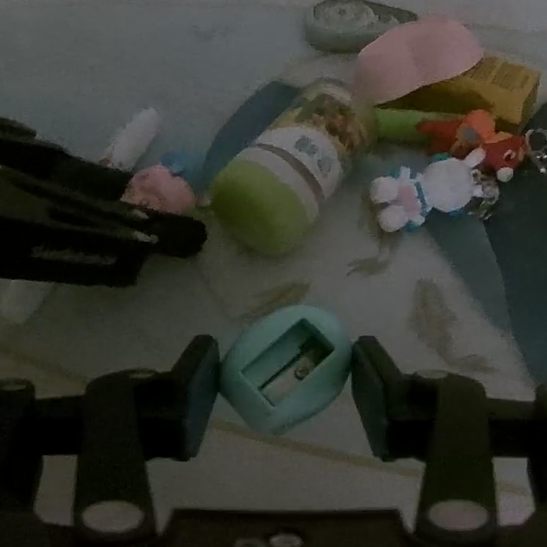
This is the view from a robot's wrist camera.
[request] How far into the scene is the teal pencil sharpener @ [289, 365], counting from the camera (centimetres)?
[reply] 12.2 centimetres
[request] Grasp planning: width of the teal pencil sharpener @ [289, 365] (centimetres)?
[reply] 2.8 centimetres
